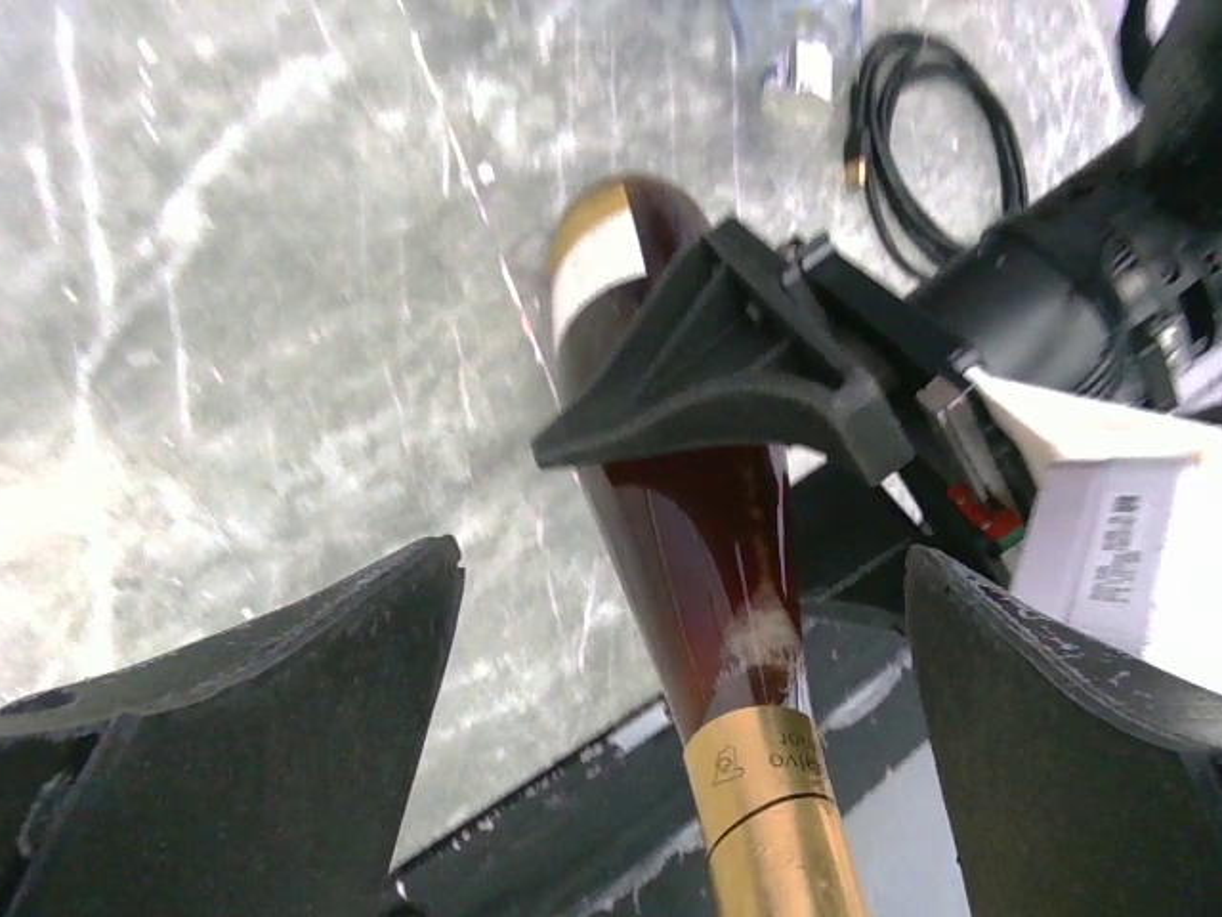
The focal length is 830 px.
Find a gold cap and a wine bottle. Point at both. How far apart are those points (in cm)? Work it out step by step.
Gold cap: at (755, 759), depth ≈ 16.9 cm
Wine bottle: at (686, 507), depth ≈ 20.8 cm
Offset across the image ≈ 5.2 cm
Depth offset = 20.8 - 16.9 = 3.9 cm
Total distance = √(offset across the image² + depth offset²) = √(5.2² + 3.9²) = 6.5 cm
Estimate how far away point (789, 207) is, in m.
0.468
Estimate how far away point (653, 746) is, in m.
0.396
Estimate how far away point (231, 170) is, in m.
0.312
